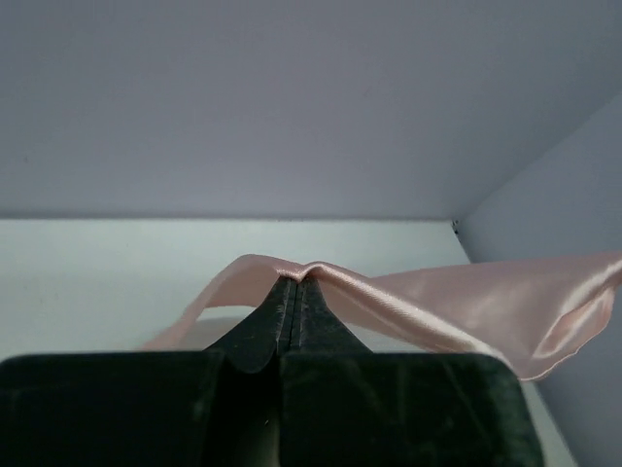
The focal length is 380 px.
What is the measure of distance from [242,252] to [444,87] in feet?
1.455

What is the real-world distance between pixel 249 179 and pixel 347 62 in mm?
261

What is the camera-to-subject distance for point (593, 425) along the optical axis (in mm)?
775

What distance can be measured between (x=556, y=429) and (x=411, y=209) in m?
0.570

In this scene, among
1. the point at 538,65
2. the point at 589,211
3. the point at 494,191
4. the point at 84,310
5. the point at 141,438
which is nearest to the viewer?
the point at 141,438

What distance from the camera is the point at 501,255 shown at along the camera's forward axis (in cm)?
95.1

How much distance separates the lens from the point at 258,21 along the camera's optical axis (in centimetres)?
42.8

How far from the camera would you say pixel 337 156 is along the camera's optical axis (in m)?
0.674

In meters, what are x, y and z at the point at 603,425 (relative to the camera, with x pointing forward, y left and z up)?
(0.761, -0.584, -0.376)

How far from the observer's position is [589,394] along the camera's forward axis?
78.0cm

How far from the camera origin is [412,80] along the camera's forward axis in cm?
56.6

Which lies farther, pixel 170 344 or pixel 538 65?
pixel 538 65

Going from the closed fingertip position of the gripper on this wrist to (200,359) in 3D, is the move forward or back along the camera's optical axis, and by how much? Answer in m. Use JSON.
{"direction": "back", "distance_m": 0.114}

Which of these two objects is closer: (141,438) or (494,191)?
(141,438)

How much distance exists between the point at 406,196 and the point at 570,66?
1.224 ft

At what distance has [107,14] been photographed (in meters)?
0.382

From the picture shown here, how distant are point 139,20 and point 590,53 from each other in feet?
2.219

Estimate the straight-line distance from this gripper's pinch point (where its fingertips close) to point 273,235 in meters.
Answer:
0.611

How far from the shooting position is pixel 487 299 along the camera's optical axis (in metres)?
0.399

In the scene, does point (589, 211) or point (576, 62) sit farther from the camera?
point (589, 211)

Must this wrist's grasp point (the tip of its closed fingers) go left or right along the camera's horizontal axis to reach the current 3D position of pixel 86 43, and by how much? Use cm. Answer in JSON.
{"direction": "left", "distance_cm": 23.7}

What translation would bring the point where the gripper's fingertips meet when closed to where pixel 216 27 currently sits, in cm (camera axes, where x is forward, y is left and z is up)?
(27.2, 10.3, 25.2)

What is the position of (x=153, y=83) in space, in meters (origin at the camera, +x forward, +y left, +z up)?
(0.461, 0.196, 0.190)

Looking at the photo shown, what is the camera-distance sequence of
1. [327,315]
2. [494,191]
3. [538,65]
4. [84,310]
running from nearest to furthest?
[327,315] → [84,310] → [538,65] → [494,191]

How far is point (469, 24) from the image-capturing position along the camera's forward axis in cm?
50.4

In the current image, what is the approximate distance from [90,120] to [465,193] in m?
0.791

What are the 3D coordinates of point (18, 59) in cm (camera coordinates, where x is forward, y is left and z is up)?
(39.8, 31.2, 18.9)
